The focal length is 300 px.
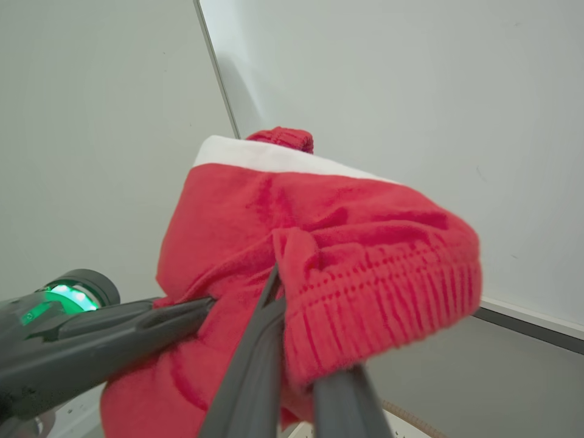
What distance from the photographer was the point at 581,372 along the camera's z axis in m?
0.499

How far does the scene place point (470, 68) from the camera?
507 millimetres

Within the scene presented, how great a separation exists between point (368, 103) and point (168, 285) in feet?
2.101

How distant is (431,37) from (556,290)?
1.749 feet

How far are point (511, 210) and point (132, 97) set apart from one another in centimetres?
80.5

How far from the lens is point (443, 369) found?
60.1cm

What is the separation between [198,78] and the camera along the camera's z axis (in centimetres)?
75.8

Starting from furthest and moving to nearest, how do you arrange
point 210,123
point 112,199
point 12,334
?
point 210,123
point 112,199
point 12,334

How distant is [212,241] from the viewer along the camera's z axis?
125mm

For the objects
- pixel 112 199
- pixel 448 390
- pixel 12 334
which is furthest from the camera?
pixel 112 199

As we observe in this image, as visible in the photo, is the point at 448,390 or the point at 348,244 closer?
the point at 348,244

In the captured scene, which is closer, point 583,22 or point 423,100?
point 583,22

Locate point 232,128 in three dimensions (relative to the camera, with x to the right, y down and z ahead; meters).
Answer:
(-0.162, -0.246, 0.836)

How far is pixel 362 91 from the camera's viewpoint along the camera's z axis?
26.01 inches

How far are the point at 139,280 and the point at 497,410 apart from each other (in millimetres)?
802

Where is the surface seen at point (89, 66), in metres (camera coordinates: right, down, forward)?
(-0.398, -0.299, 0.609)

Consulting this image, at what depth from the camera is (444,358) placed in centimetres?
62.3

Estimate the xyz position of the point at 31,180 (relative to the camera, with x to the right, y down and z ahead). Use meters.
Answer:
(-0.492, -0.073, 0.571)

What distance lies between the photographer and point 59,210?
601 mm

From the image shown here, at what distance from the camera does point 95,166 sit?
633mm

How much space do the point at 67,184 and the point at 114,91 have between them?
0.700ft

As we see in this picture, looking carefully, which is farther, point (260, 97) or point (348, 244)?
point (260, 97)

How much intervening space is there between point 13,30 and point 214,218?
69.7cm
